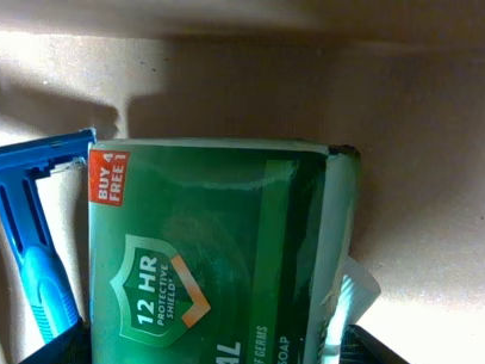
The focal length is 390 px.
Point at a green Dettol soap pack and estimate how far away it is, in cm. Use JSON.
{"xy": [222, 214], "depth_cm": 7.0}
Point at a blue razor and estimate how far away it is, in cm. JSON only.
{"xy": [1, 171], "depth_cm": 8.6}
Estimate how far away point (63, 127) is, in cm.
10.2
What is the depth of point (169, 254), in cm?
7.4
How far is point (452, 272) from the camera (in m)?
0.106
